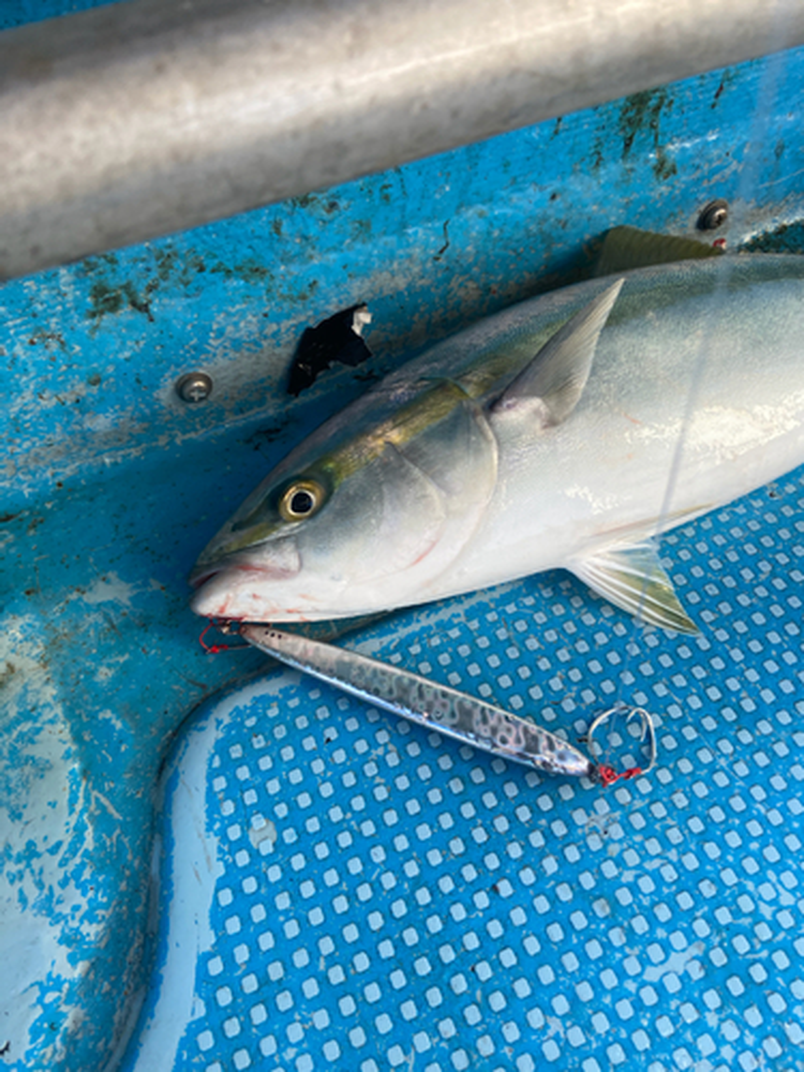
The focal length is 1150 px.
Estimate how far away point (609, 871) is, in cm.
46.4
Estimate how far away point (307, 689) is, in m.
0.516
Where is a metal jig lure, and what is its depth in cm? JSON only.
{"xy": [444, 706], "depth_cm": 48.5}
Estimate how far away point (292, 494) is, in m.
0.472
